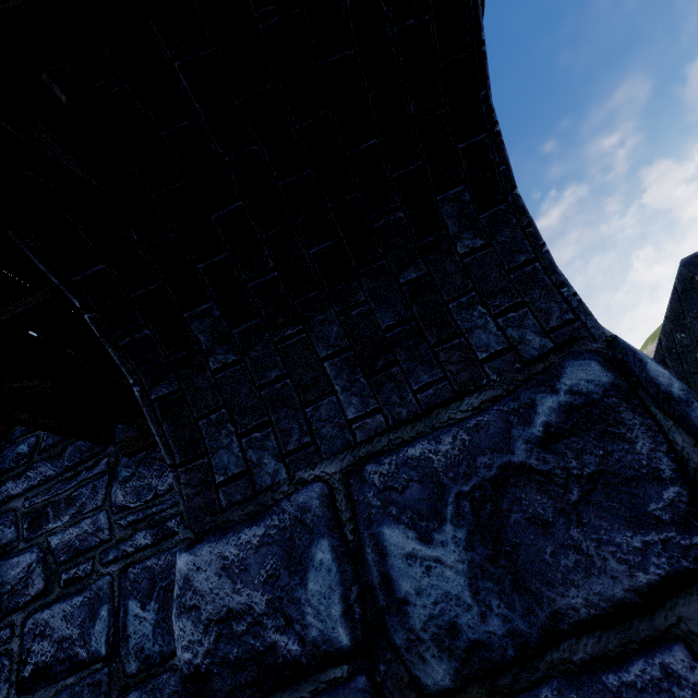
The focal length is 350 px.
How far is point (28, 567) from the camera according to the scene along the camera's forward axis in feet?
10.9

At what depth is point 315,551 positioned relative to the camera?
4.70 feet

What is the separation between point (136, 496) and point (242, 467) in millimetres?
2545

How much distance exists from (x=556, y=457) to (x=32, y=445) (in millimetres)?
5128

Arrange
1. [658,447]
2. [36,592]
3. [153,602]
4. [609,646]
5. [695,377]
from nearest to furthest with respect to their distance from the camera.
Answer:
[609,646] < [658,447] < [695,377] < [153,602] < [36,592]

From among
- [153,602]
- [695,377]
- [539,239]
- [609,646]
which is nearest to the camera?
[609,646]

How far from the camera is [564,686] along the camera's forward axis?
1120 millimetres

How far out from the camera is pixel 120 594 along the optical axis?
3053 mm

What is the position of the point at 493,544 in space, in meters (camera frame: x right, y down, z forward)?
(0.55, 0.74, 1.32)

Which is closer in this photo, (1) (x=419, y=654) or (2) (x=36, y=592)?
(1) (x=419, y=654)

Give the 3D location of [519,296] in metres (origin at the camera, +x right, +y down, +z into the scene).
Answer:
(0.83, -0.26, 1.71)

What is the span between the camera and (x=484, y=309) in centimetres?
171

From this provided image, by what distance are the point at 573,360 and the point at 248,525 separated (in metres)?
1.61

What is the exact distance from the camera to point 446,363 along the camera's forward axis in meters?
1.65

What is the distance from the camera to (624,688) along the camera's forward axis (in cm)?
109

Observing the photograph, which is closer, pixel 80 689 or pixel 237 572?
pixel 237 572

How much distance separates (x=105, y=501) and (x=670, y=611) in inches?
166

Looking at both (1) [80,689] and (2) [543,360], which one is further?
(1) [80,689]

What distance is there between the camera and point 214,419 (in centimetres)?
171

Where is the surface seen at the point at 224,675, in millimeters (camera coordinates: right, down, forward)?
(-470, 1230, 1314)

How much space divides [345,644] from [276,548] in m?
0.42

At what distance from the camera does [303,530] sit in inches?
58.2

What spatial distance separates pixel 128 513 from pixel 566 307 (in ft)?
13.2
